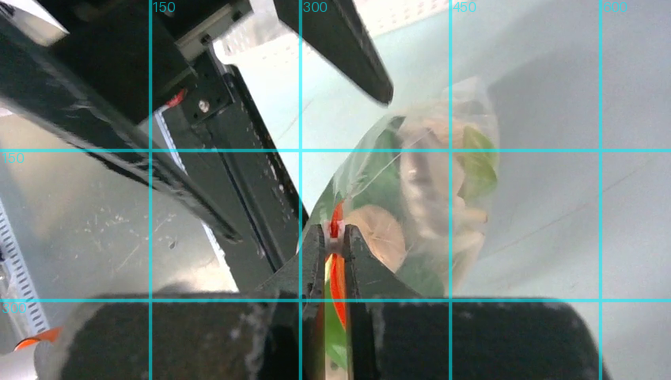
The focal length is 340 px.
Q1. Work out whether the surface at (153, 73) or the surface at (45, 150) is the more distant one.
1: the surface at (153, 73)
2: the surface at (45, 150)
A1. 2

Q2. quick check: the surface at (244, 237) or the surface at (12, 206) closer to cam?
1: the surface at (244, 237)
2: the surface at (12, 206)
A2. 1

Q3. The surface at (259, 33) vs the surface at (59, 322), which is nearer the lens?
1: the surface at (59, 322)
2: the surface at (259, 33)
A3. 2

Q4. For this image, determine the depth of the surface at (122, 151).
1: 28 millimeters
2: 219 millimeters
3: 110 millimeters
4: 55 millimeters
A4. 3

